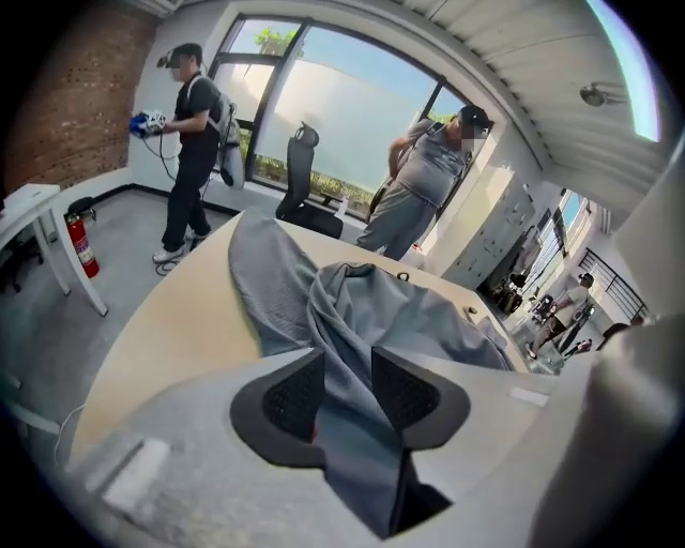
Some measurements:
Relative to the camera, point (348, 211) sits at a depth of 2086 mm.
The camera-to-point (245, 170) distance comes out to 1569 mm.
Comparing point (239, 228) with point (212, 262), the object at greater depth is point (239, 228).
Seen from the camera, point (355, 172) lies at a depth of 1788 mm.
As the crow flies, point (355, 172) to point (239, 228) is 1871 mm.
